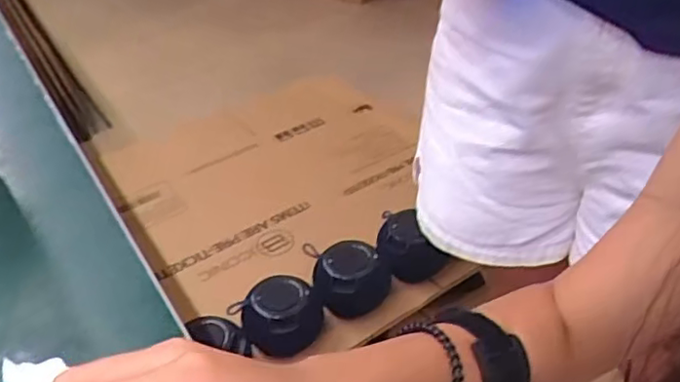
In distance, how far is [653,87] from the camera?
490 mm

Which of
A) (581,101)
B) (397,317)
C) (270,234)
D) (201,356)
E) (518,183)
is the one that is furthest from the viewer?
(270,234)

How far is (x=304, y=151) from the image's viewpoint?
5.172ft

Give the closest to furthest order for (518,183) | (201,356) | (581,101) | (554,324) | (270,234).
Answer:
(201,356) < (554,324) < (581,101) < (518,183) < (270,234)

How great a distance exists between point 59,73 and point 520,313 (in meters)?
2.00

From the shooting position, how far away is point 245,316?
101.3cm

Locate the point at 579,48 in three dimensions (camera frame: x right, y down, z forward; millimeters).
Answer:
(189, -113, 494)

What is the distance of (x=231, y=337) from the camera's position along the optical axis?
97.9 centimetres

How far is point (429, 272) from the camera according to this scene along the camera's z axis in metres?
1.14

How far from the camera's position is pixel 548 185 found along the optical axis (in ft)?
2.05

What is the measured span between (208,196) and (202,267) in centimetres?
26.7

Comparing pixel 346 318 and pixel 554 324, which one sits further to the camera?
pixel 346 318

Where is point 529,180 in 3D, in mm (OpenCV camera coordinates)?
(189, -10, 621)

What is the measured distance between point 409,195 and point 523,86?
2.880 feet

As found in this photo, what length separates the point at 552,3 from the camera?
0.48 meters

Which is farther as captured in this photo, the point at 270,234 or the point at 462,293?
the point at 270,234

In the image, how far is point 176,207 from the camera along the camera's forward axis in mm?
1437

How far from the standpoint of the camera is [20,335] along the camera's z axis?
1.396 feet

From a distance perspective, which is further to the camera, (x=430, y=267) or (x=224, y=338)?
(x=430, y=267)

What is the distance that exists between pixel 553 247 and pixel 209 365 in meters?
0.51

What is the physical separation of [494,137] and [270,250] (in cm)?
76.0

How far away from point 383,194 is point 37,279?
990 mm

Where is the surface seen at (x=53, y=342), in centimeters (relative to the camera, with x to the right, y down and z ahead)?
(-19.3, 10.2, 41.9)
